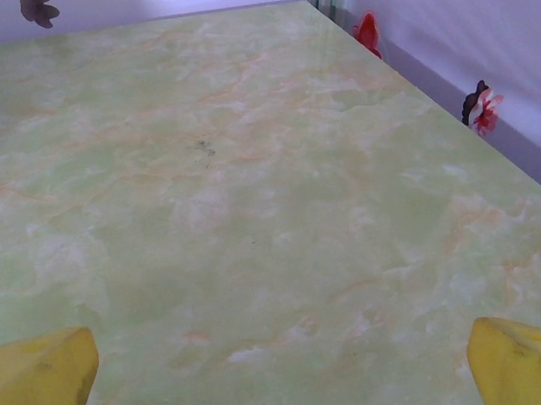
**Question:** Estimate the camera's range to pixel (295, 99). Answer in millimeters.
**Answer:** 292 millimeters

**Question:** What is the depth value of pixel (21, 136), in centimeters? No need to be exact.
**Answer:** 26 centimeters

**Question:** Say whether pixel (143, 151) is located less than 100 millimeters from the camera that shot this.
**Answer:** No

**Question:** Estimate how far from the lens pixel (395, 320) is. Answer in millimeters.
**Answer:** 170 millimeters

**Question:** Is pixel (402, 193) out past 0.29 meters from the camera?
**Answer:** No

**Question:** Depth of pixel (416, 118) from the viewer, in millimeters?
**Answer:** 278 millimeters

